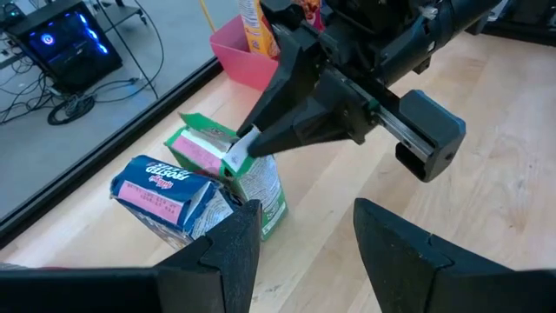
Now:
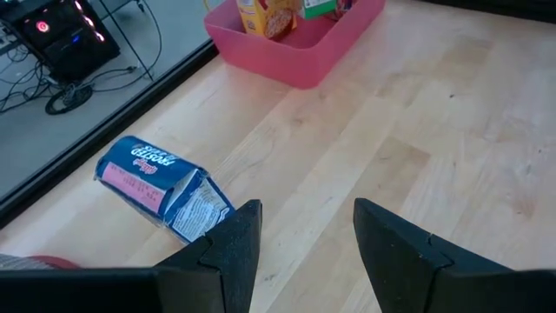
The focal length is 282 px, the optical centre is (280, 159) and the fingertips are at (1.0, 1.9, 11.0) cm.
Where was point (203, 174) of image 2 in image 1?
[216, 186]
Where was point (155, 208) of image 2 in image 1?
[174, 220]
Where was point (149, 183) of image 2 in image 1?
[167, 197]
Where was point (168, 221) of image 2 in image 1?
[187, 231]
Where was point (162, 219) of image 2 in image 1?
[182, 229]
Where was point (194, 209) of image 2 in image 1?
[208, 220]
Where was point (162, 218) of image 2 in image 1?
[182, 228]
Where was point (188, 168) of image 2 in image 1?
[202, 181]
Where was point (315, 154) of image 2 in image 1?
[317, 168]
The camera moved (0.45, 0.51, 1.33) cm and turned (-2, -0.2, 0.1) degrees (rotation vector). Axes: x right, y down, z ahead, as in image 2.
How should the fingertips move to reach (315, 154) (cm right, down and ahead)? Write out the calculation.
Match in image 1: (317, 168)
Lens distortion: small
Corrected for the turn = (317, 168) rotated by (2, 0.2, -0.1) degrees = (318, 158)
Parallax in y = 158 - 154 = 4 px, too small to triangulate
Depth by eye ≈ 31.2 cm
Right of the camera = (x - centre x) × depth / focal length = (315 - 280) × 31.2 / 282 = 3.9 cm
Down from the camera = (y - centre y) × depth / focal length = (154 - 159) × 31.2 / 282 = -0.6 cm
Offset = (right, down, depth) - fingertips = (3.9, -0.6, 31.2) - (1.0, 1.9, 11.0) = (2.9, -2.5, 20.2) cm
If I closed now, would that point be between the fingertips? no
